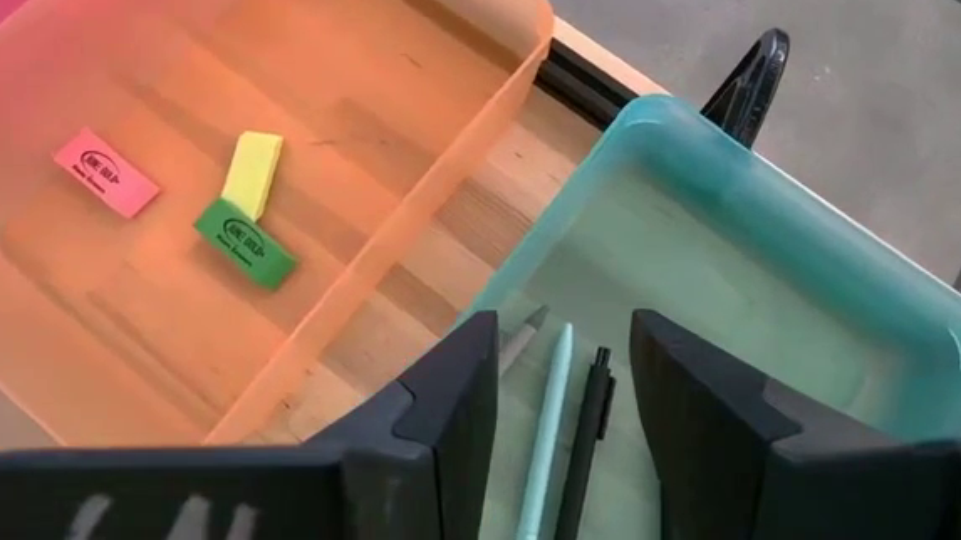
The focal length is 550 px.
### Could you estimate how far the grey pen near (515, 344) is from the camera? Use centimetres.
26.8

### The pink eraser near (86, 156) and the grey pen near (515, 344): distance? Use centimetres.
23.7

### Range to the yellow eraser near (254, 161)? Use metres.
0.278

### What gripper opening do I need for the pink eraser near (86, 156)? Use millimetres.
21

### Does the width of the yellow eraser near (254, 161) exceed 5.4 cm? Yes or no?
No.

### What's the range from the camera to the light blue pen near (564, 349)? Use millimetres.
270

